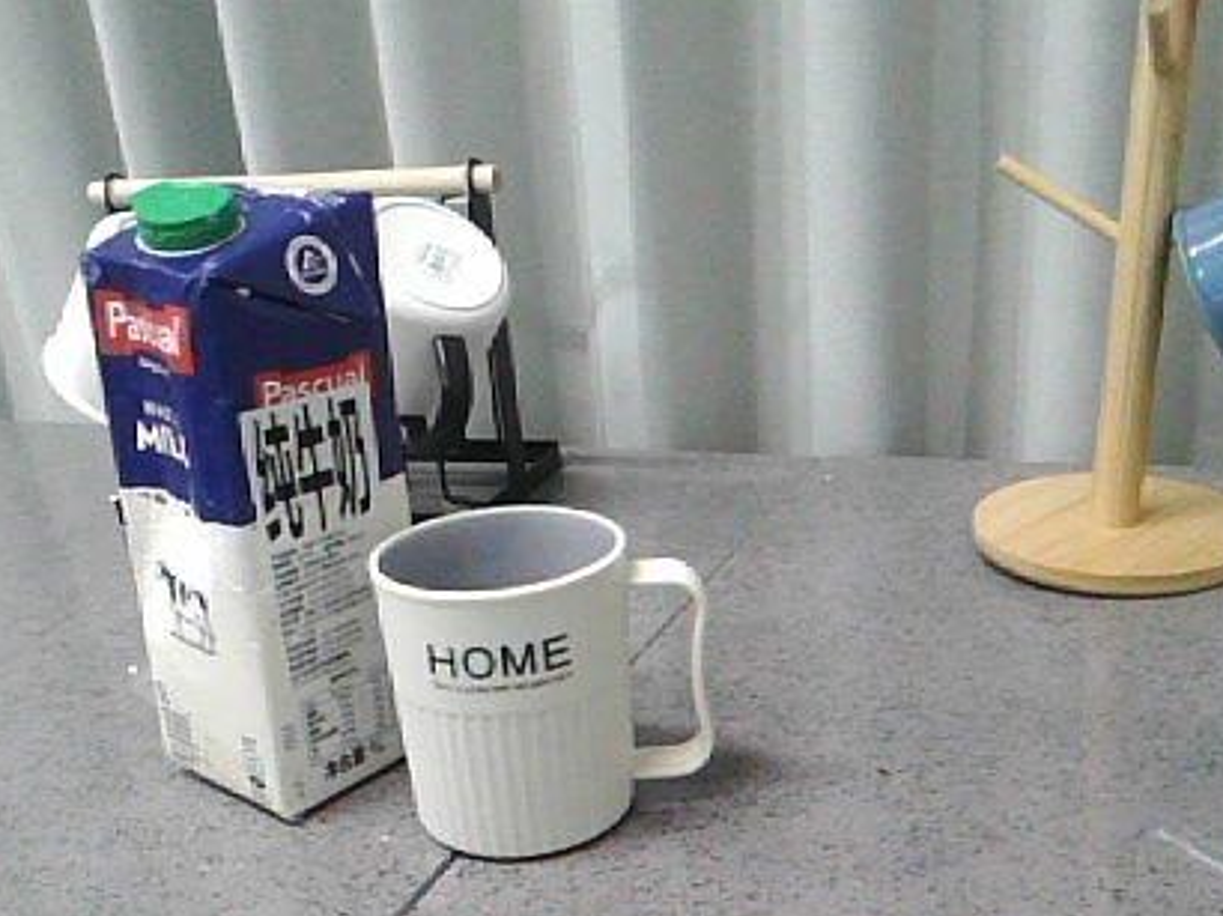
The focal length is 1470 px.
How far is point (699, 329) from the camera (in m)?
0.866
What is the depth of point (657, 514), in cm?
77.9
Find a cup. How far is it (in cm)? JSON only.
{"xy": [502, 598], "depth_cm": 43.6}
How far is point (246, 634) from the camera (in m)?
0.479
